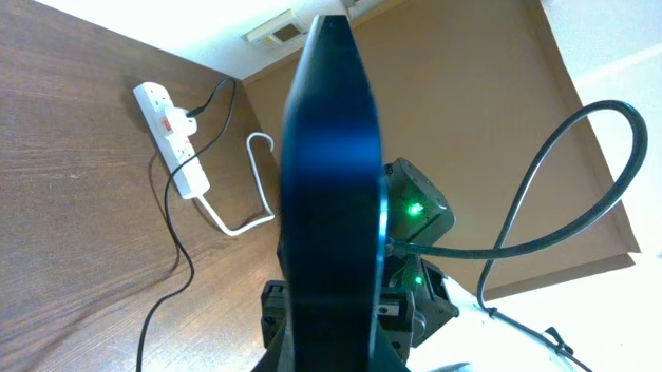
**Question:** depth check: the surface at (x=147, y=328) vs the surface at (x=230, y=228), which is farther
**Answer:** surface at (x=230, y=228)

**Question:** depth check: the surface at (x=120, y=50) vs the surface at (x=23, y=228), which is farther
**Answer:** surface at (x=120, y=50)

**Question:** depth check: the surface at (x=461, y=186) vs the surface at (x=117, y=212), which is farther
**Answer:** surface at (x=461, y=186)

**Question:** Please estimate how far the surface at (x=91, y=224) lies from the surface at (x=461, y=186). Give it in mm. Leave out the unit.
**Answer:** 764

**Question:** Under 200 mm from the camera, the surface at (x=91, y=224)? Answer yes or no.
**Answer:** no

**Question:** How far would I have to move to get from the surface at (x=117, y=212) to the surface at (x=120, y=50) in a straight line? Give it in mm. Leave out the unit.
**Answer:** 294

**Question:** If I drew a straight line from the surface at (x=23, y=228) to the surface at (x=147, y=328), how long would it be? Give it in mm. Leave out the unit.
**Answer:** 175

